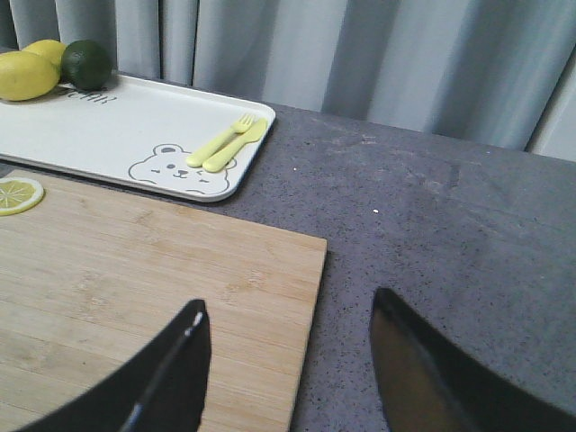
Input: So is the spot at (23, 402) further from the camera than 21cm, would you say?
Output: Yes.
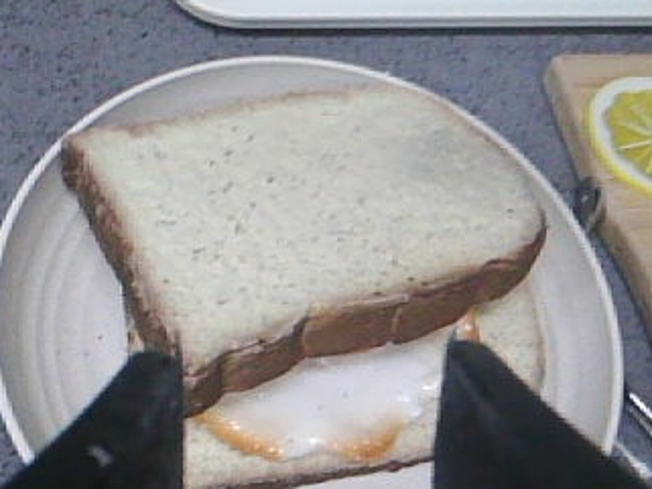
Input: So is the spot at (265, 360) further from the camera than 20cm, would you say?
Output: Yes.
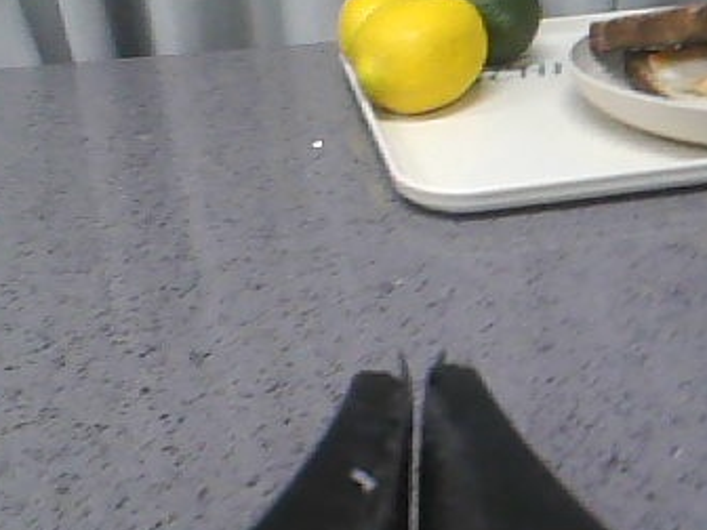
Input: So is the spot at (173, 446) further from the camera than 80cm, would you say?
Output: No.
